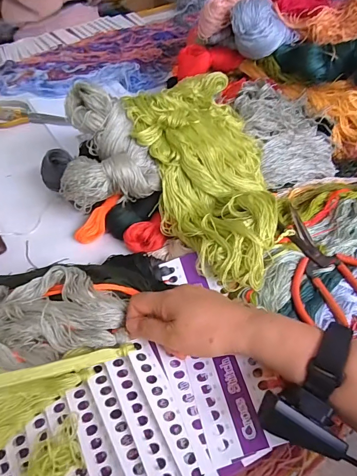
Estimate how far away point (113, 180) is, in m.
0.498
